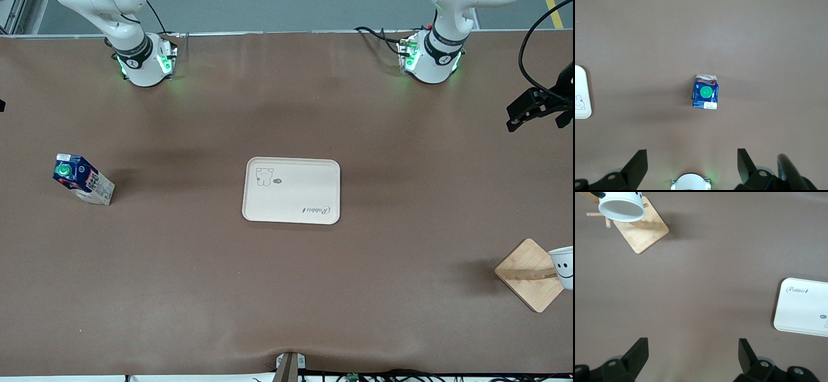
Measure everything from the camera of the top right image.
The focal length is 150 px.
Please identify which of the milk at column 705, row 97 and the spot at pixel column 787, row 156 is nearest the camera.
The milk at column 705, row 97.

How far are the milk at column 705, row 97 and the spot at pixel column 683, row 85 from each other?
22.1 centimeters.

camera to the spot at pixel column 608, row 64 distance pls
60.0 centimeters.

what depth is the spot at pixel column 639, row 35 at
57.9 centimeters.

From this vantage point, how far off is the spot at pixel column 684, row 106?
64.3 centimeters.

